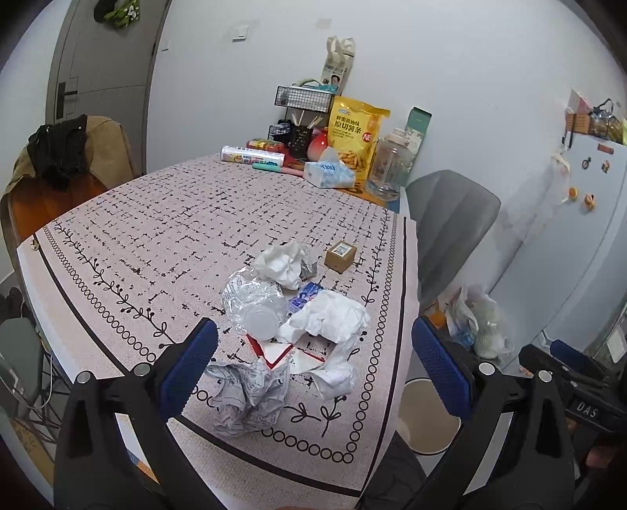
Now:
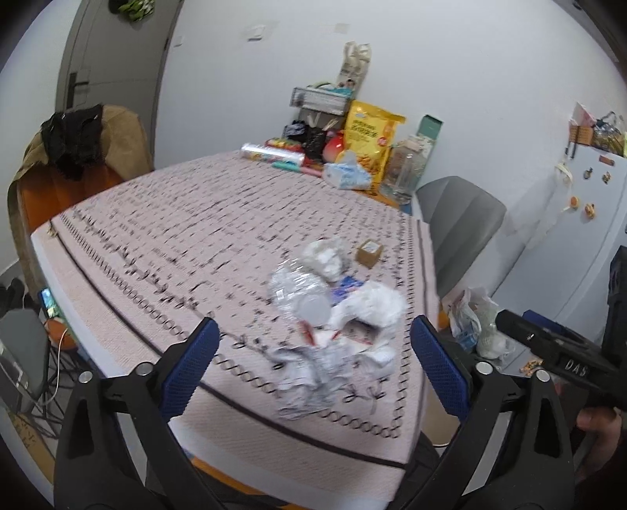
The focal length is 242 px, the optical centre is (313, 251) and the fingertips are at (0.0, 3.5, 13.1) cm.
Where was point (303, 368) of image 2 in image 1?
[234, 388]
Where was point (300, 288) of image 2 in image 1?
[254, 297]
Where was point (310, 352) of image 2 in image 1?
[245, 370]
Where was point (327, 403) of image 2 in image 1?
[267, 423]
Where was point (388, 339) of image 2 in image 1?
[345, 355]
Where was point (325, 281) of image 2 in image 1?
[283, 290]
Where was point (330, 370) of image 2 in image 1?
[256, 393]
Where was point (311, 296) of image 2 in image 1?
[258, 307]
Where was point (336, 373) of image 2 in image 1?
[266, 395]
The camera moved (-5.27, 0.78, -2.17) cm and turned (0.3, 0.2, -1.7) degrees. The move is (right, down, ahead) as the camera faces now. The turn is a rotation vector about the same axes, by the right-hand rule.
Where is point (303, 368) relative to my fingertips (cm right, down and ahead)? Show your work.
In image 1: (234, 388)
Lens distortion: too large to triangulate
Depth ≈ 16.4 cm
Right of the camera ≈ -0.7 cm
Down from the camera ≈ 8.7 cm
From the fingertips = (right, down, depth) − fingertips = (-0.7, 8.7, 16.4) − (0.0, 3.5, 13.1) = (-0.7, 5.2, 3.3) cm
Would closing now pinch that exact spot? no
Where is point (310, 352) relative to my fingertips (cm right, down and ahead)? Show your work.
In image 1: (245, 370)
Lens distortion: too large to triangulate
Depth ≈ 17.7 cm
Right of the camera ≈ -0.2 cm
Down from the camera ≈ 7.9 cm
From the fingertips = (right, down, depth) − fingertips = (-0.2, 7.9, 17.7) − (0.0, 3.5, 13.1) = (-0.2, 4.4, 4.6) cm
Would closing now pinch that exact spot? no
